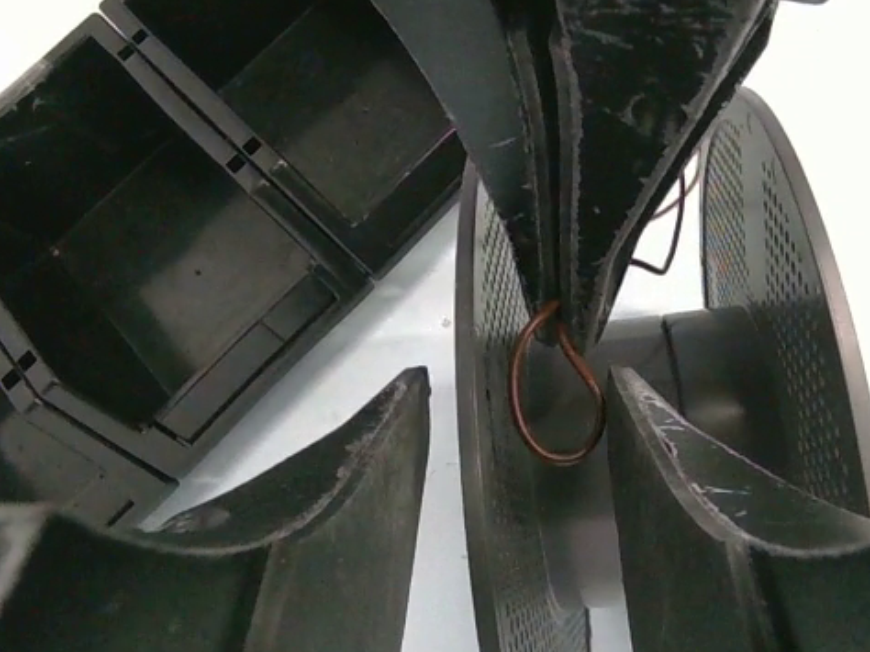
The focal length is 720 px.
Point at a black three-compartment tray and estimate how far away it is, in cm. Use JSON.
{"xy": [178, 201], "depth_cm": 38.5}
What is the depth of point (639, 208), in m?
0.119
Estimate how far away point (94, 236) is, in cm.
38.7
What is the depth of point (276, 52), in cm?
40.8
